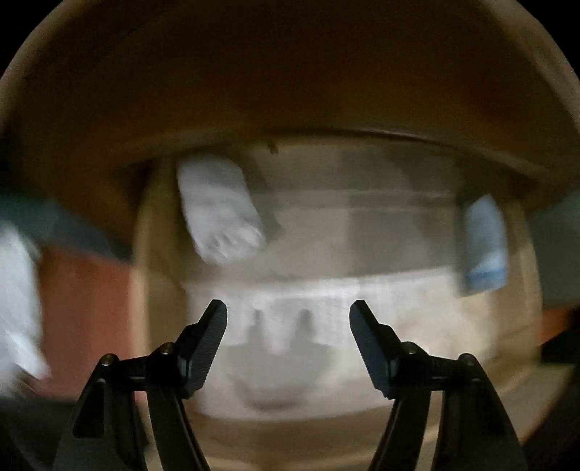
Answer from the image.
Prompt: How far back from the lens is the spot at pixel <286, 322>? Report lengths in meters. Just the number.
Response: 0.176

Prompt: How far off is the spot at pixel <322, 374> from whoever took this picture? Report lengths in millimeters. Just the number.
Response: 162

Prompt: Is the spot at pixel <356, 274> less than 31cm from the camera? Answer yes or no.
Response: yes

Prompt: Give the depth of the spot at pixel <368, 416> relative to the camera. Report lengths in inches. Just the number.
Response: 5.8

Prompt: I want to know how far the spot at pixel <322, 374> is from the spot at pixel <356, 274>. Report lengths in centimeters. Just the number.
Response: 9.2

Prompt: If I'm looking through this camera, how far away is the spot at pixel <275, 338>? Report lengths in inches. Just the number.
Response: 6.7

